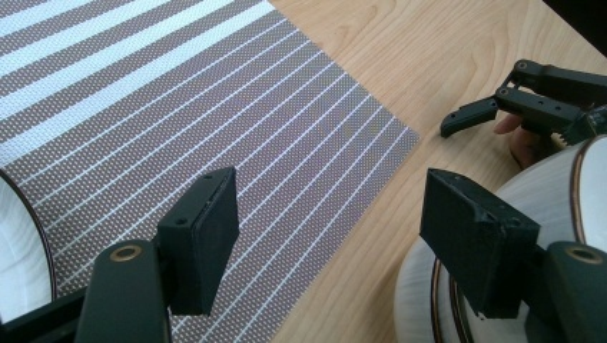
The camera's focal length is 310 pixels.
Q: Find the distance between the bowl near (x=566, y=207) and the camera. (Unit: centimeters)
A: 9.3 cm
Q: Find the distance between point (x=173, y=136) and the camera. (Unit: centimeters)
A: 18.2 cm
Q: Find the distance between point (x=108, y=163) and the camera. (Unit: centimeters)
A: 16.5 cm
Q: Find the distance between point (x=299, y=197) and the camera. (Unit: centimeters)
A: 19.2 cm
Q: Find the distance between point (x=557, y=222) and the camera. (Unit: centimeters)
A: 9.4 cm
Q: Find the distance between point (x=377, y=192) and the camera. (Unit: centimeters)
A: 21.1 cm
